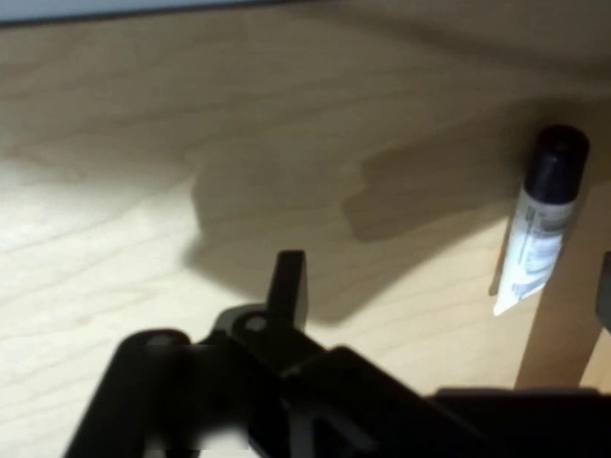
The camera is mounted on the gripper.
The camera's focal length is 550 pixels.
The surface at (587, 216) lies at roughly 21.1 centimetres from the camera.
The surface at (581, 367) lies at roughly 29.4 centimetres from the camera.
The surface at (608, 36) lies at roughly 15.9 centimetres from the camera.
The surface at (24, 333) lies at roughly 18.4 centimetres from the camera.
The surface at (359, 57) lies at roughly 14.7 centimetres from the camera.
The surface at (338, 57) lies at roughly 14.5 centimetres from the camera.
